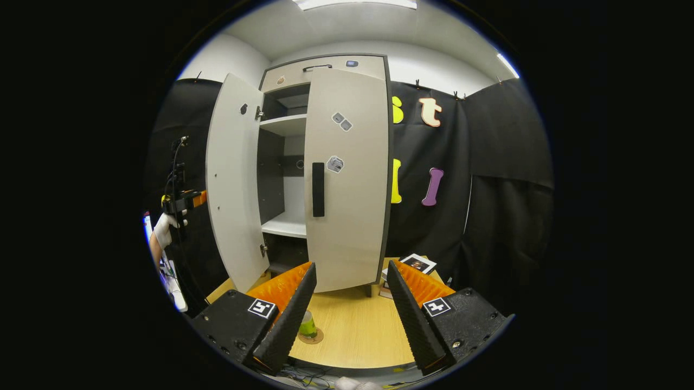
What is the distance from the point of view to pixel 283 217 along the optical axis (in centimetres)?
76.8

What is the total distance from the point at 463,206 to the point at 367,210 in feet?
2.92

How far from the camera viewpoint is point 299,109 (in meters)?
0.69

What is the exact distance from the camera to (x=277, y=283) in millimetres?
104

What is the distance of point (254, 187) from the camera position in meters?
0.56

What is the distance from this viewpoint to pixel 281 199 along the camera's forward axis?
0.81 m

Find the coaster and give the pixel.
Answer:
(316, 338)

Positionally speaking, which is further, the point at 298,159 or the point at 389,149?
the point at 298,159

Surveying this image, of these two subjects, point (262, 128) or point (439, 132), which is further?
point (439, 132)

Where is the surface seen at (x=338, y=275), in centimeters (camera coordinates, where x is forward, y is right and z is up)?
(57.0, -3.5, -28.8)

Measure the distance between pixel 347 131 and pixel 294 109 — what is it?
50.6cm

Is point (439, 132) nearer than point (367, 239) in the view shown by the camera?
No

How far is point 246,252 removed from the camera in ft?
1.65

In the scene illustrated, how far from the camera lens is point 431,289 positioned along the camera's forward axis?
89 millimetres

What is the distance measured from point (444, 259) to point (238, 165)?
1.45m

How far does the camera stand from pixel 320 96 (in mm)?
408

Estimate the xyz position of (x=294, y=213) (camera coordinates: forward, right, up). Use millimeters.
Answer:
(839, -278, -34)

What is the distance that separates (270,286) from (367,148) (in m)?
0.47

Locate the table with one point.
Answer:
(358, 336)
